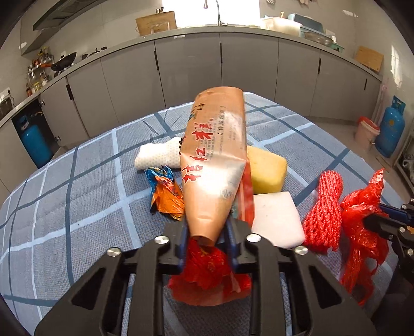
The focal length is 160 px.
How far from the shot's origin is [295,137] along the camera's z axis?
0.252 meters

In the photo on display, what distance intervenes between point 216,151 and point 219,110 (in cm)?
4.2

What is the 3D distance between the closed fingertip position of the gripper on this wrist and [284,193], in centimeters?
8.2

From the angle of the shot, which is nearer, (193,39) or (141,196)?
(141,196)

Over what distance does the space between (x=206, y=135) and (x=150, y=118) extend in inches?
9.93

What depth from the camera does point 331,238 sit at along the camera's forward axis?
0.095m

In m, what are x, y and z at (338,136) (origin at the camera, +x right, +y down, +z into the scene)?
(1.244, -0.311, 1.080)

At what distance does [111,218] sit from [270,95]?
1.270m

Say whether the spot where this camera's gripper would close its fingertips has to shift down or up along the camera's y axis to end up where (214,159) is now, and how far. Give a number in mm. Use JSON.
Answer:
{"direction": "up", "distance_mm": 42}

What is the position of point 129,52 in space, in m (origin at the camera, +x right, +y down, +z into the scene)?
(-0.515, -0.790, 0.771)

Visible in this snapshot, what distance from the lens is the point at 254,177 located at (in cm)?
15.9

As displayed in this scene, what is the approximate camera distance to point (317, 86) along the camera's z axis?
0.973 m

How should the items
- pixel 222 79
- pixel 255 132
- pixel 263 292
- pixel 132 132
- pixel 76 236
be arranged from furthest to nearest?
pixel 222 79, pixel 132 132, pixel 255 132, pixel 76 236, pixel 263 292

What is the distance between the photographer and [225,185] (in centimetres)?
10.1

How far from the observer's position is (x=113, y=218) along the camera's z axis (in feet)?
0.529

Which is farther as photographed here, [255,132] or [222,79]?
[222,79]

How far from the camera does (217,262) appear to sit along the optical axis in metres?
0.087

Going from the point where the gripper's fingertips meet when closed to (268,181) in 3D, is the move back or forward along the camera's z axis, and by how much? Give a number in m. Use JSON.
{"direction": "forward", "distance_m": 0.023}

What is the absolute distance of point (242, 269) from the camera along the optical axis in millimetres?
65

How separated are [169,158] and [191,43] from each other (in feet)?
3.244

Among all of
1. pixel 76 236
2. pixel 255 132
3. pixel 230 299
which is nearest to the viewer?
pixel 230 299

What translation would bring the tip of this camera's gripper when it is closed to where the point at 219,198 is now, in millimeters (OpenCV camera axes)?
(9, -17, -34)

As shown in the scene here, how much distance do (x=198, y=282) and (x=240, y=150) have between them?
95 mm

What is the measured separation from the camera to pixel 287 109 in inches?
13.51

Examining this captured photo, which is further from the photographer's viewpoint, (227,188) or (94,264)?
(227,188)

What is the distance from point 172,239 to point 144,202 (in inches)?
4.30

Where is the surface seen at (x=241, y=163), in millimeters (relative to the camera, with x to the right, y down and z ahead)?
(26, -4, 110)
